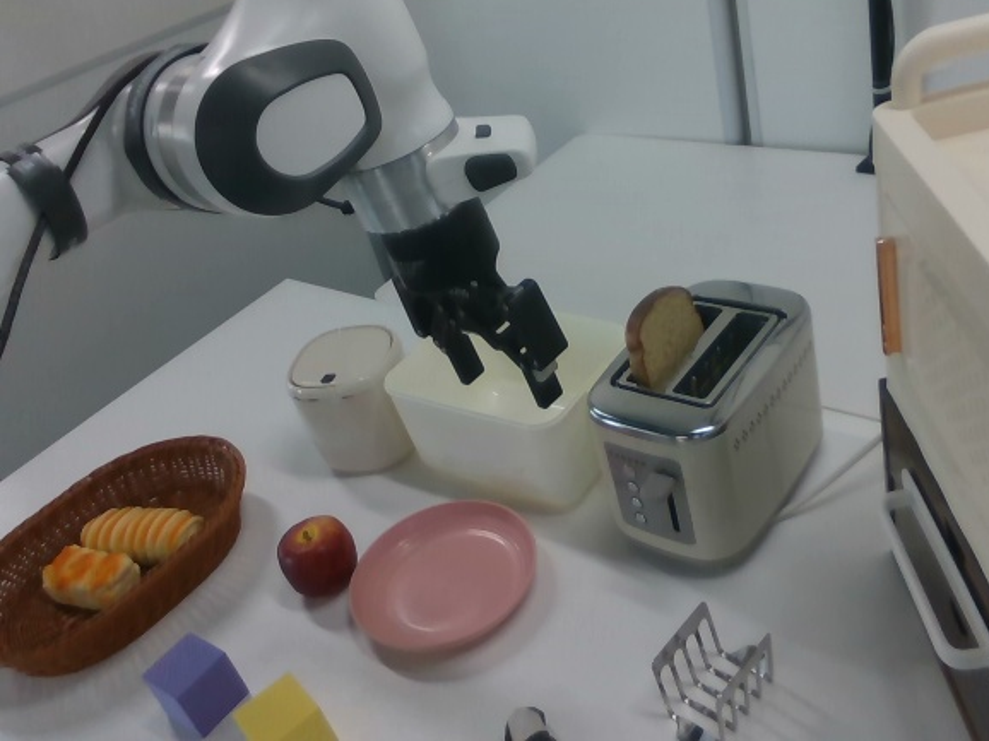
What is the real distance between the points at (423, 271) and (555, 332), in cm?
10.0
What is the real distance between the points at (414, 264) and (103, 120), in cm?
21.0
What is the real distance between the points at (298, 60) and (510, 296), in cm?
20.7
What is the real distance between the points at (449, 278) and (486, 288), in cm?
2.8
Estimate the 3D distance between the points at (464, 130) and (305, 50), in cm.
12.7
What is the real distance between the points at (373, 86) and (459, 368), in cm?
26.3
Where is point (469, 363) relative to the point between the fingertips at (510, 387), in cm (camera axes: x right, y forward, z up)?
-3.3, 2.5, 1.8
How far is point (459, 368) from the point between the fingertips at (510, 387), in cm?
4.7
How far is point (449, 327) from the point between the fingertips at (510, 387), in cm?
6.6
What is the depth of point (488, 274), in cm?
71.4
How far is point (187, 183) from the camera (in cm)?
60.0
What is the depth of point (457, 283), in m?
0.706
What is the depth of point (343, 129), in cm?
59.7
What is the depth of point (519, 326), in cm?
70.3
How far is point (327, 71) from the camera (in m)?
0.586
